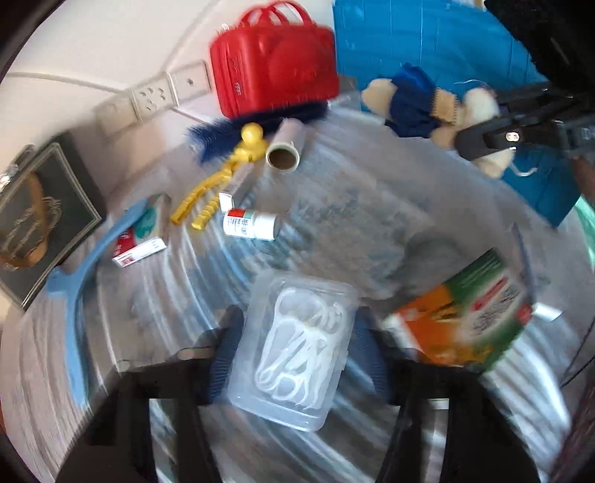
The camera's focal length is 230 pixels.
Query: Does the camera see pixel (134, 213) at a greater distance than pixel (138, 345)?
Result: Yep.
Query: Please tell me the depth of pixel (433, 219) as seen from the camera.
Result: Around 22.2 cm.
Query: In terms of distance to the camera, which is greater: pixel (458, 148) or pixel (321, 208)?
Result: Pixel (321, 208).
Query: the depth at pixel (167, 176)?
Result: Around 32.9 cm.
